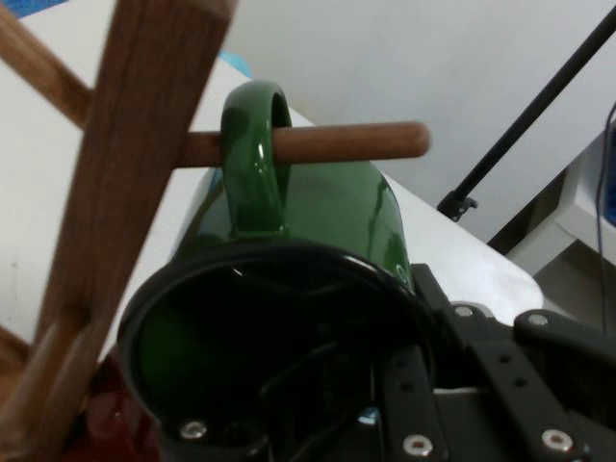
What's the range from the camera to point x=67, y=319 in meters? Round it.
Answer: 0.18
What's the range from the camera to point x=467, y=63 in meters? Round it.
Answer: 1.00
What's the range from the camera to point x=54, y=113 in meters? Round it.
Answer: 0.49
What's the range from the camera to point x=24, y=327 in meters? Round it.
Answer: 0.36
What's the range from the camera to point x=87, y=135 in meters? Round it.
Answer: 0.14
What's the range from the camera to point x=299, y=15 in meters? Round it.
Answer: 1.03
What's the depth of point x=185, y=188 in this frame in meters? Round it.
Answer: 0.51
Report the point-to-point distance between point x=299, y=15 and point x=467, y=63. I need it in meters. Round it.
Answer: 0.30
